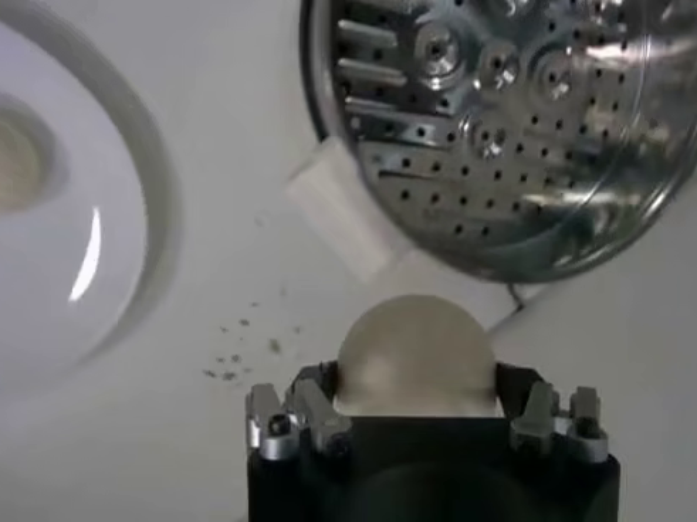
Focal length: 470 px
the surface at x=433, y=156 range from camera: 35 cm
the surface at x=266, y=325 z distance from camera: 50 cm
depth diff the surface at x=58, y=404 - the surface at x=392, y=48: 15 cm
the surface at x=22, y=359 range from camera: 44 cm
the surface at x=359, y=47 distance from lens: 31 cm
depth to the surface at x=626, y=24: 35 cm
